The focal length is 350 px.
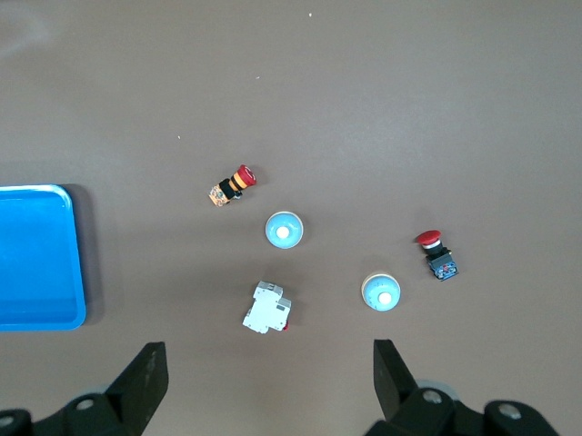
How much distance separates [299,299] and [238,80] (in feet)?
1.27

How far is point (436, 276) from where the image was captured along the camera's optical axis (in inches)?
22.67

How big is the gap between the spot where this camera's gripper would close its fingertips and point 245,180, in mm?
427

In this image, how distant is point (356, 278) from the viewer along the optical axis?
60.8 centimetres

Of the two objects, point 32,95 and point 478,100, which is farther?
point 32,95

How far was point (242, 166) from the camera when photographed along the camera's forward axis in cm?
57.3

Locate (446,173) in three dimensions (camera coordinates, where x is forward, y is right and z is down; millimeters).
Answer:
(572, 250, -76)

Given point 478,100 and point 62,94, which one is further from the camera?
point 62,94

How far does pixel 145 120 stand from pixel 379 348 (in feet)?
1.92

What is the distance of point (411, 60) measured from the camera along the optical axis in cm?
55.4

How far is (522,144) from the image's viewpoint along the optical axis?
55.7 cm

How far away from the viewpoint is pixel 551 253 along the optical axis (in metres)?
0.58

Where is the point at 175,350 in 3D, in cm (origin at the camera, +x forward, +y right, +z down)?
(65.3, -22.0, 24.4)

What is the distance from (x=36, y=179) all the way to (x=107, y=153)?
0.15 meters

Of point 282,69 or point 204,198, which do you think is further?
point 204,198

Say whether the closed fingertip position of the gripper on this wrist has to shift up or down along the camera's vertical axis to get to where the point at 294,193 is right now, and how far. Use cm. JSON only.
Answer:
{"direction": "up", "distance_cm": 10.3}

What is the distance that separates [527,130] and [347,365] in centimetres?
49.5

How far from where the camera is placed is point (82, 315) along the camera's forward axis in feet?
2.06

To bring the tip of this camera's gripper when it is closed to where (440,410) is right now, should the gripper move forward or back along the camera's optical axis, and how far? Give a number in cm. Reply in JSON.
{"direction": "back", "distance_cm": 6.6}

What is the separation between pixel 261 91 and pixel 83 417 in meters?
0.55

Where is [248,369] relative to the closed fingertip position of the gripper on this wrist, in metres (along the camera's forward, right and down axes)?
(0.483, -0.071, 0.217)

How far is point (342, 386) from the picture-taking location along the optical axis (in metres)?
0.64

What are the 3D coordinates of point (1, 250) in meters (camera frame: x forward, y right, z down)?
(0.649, -0.543, 0.057)

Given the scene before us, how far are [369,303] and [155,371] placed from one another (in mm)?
485

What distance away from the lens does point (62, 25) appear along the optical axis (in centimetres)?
59.0
